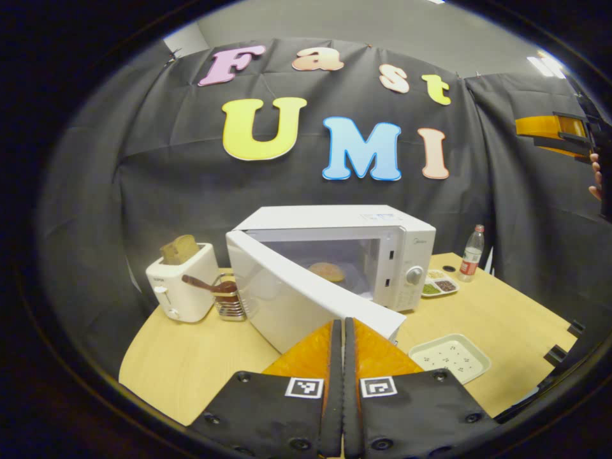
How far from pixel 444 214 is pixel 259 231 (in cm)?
93.1

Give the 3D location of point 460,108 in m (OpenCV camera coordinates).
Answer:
(0.897, -0.884, 0.763)

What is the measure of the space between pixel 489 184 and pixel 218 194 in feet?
4.62

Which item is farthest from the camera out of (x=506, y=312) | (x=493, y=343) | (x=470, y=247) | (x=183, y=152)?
(x=183, y=152)

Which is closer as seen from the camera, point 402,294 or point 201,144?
point 402,294

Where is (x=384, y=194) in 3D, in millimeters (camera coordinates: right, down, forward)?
(352, -182, 861)

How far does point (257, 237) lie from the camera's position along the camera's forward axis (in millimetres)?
413

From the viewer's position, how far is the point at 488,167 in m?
0.77

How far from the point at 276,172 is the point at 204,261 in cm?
45.9

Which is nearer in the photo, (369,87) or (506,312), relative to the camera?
(506,312)

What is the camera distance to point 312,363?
0.08 meters

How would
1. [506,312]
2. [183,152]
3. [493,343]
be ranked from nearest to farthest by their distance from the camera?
1. [493,343]
2. [506,312]
3. [183,152]

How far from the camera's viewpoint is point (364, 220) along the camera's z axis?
468 millimetres

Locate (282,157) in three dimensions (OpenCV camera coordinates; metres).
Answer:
(-0.103, -0.318, 0.757)

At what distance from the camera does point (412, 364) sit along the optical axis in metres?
0.07

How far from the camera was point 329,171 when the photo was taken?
2.632 feet

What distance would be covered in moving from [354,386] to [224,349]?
455 millimetres

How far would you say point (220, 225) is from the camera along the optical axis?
76.8 centimetres

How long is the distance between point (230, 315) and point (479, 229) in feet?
2.75

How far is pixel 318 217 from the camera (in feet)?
1.67

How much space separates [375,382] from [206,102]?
1.02 metres

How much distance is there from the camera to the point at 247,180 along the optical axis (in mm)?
751
